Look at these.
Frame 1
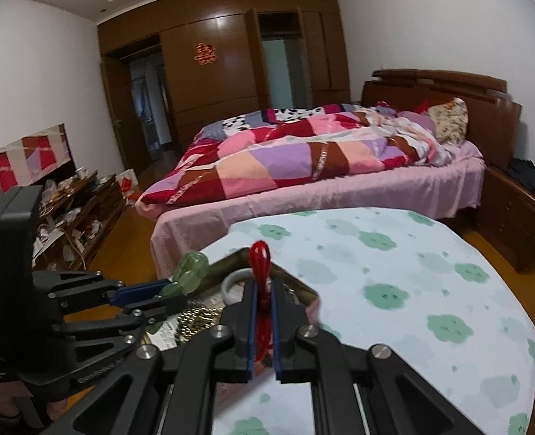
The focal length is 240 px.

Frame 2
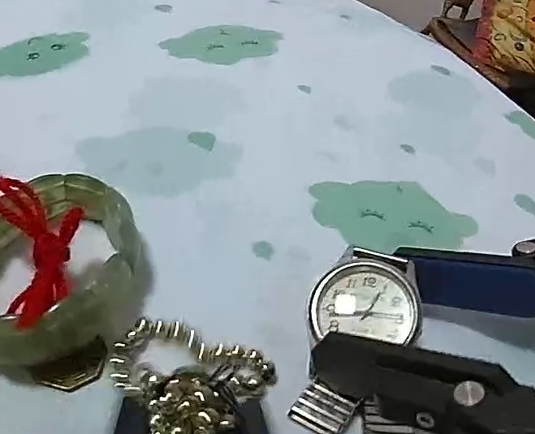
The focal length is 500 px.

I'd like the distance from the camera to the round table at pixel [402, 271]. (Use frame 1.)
About 0.31m.
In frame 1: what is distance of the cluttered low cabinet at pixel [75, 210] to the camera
About 1.36m.
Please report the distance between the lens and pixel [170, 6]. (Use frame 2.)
About 0.31m.
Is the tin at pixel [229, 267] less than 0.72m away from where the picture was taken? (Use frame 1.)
Yes.
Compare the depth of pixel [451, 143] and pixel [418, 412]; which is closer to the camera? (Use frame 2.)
Pixel [418, 412].
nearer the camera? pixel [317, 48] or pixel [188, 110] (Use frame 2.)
Pixel [188, 110].
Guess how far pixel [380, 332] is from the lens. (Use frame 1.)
About 0.24m.
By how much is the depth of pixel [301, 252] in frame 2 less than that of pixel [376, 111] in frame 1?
1.44m.
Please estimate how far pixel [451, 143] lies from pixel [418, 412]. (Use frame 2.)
About 0.17m.
